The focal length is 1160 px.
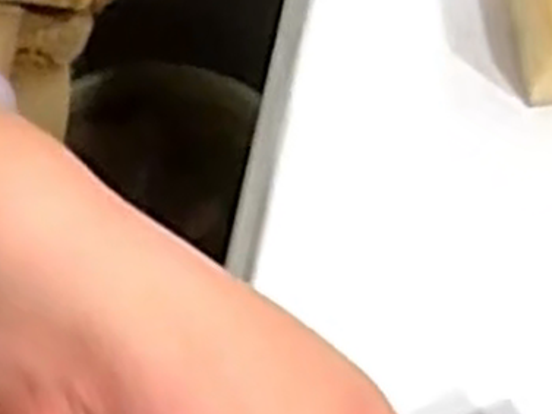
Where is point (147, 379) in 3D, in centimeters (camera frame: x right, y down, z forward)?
(-2.8, 3.8, 25.3)

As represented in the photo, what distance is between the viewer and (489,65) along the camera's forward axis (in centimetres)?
39.8

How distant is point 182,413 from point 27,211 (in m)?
0.058

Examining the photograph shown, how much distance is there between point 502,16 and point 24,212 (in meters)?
0.202

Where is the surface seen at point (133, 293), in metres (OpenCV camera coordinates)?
(-0.032, 0.019, 0.259)

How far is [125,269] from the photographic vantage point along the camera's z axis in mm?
263

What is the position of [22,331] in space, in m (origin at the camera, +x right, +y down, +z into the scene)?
(-0.057, 0.028, 0.259)

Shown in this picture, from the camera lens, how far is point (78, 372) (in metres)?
0.259

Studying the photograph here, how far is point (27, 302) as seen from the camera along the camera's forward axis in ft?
0.845

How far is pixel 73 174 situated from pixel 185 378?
5.9 centimetres

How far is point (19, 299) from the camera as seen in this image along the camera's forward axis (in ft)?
0.846

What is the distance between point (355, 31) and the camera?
396 millimetres

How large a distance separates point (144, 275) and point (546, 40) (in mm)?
163

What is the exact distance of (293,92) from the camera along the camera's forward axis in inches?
15.20

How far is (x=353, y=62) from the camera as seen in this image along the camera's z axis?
39.3 centimetres

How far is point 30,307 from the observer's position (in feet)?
0.844

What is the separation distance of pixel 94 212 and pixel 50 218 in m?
0.011
